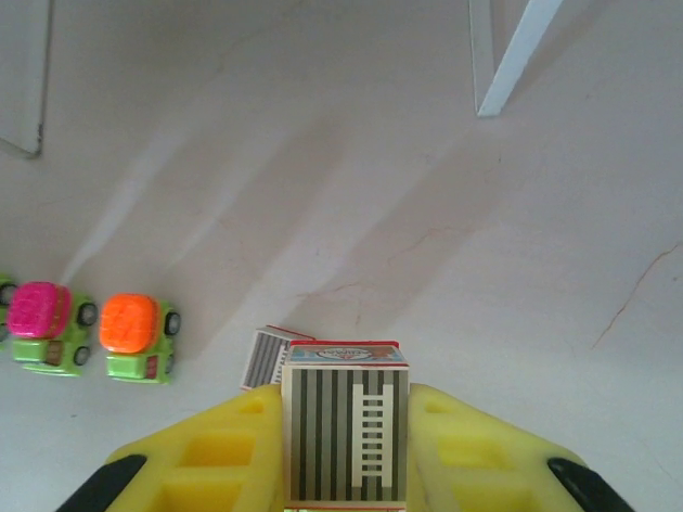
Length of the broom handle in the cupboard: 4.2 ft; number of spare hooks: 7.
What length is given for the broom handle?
4.2 ft
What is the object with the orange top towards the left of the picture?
A green toy vehicle
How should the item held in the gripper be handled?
Grip it gently by its sides so that it doesn't get crushed.
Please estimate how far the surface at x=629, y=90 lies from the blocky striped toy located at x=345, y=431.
25.6 centimeters
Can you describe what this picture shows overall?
A yellow gripper holds a small box with dark and light stripes above a pale, cracked surface, and another striped item lies just behind it. Small green toy vehicles with brightly coloured tops are lined up on the left. White frame-like pieces show near the top, and soft shadows stretch across the surface.
